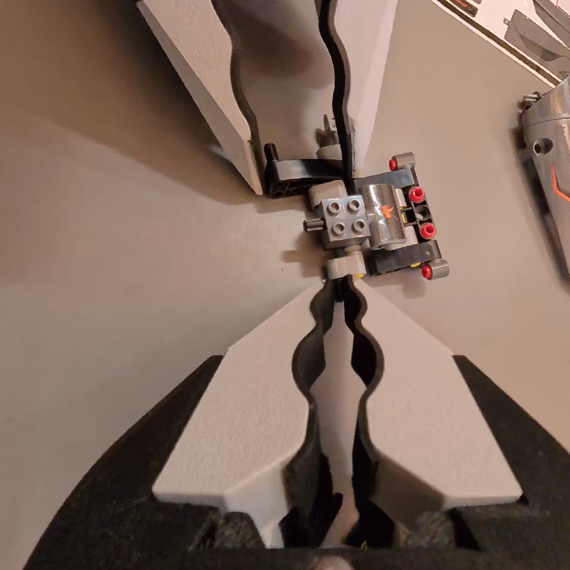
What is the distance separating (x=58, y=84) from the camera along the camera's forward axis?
0.524 ft

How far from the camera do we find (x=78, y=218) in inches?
5.83

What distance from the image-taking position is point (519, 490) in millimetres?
56

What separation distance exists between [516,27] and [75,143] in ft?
0.78

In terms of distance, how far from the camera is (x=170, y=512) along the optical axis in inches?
2.40

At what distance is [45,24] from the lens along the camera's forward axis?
0.17m

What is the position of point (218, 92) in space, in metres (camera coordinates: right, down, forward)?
(-0.019, -0.060, 0.132)

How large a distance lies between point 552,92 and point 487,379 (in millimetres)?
177

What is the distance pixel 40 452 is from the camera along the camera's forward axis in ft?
0.42

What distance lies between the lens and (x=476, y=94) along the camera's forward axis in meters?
0.20

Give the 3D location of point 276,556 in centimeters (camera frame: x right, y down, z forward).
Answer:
(-0.1, 3.7, 4.9)

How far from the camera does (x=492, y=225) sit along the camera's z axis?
17.8 cm

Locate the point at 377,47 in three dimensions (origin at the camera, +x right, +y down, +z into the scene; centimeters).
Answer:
(3.2, -7.5, 12.7)

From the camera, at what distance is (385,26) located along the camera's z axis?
125 mm
